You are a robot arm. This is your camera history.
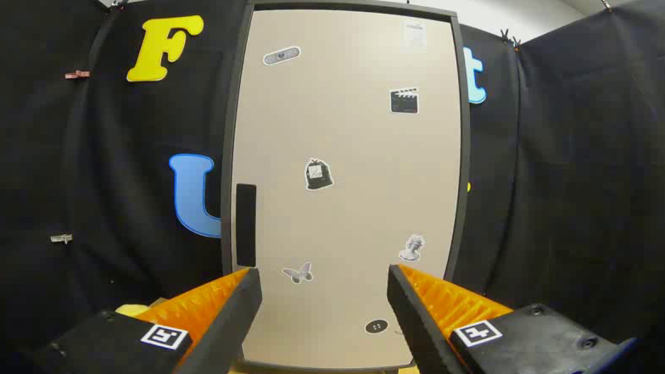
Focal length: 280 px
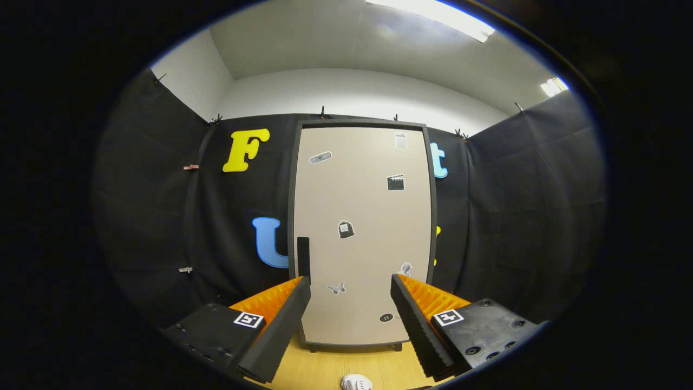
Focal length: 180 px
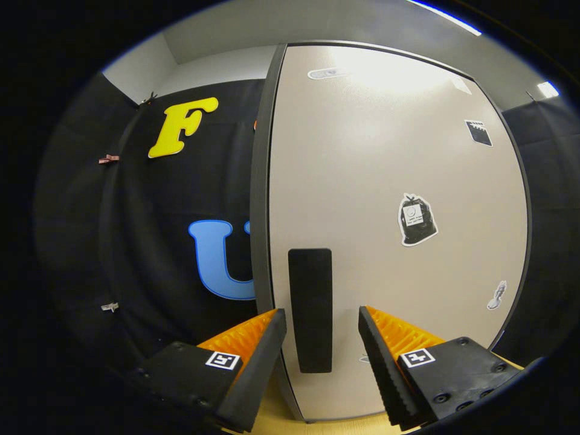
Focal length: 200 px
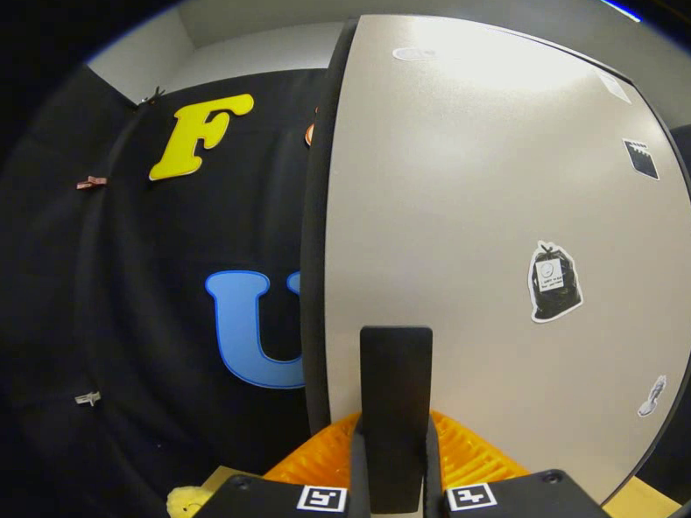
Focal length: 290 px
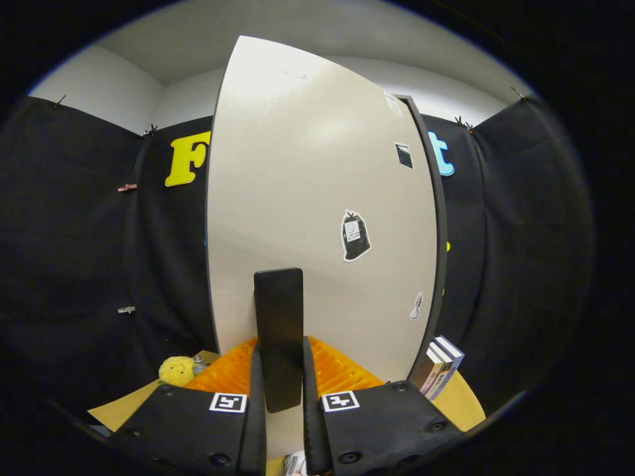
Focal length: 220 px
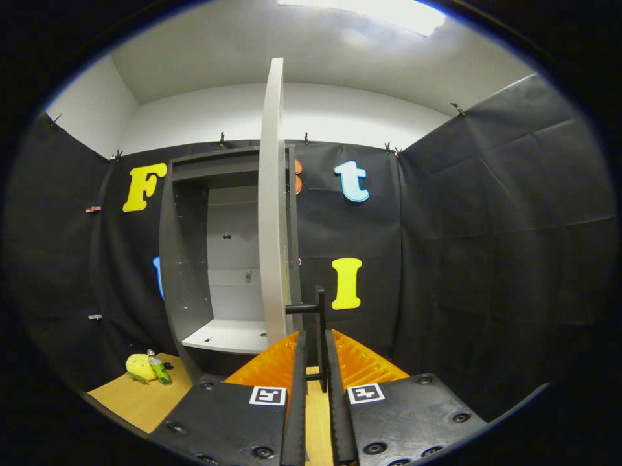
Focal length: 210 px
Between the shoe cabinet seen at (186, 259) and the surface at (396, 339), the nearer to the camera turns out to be the shoe cabinet seen at (186, 259).
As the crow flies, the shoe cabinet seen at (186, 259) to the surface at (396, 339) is 1.108 metres.
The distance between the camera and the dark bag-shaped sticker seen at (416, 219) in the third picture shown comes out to 0.151 metres.
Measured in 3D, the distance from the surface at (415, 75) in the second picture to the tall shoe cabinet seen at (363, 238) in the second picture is 1.793 metres.
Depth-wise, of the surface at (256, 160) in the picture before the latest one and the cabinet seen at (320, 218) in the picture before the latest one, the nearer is the surface at (256, 160) in the picture before the latest one.
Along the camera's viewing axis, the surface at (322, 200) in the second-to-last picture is 0.173 metres out.
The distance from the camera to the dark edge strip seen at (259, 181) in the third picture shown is 0.168 metres.
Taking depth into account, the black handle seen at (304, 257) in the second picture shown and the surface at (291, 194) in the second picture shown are 0.188 metres apart.
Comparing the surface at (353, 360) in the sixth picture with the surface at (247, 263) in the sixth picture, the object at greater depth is the surface at (247, 263) in the sixth picture.
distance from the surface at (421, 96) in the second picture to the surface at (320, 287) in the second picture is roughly 1.645 metres
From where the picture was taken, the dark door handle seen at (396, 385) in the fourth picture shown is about 0.106 metres away.
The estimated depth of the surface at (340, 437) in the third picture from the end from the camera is 0.105 metres.
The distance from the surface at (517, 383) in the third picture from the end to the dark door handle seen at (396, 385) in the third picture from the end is 0.087 metres.
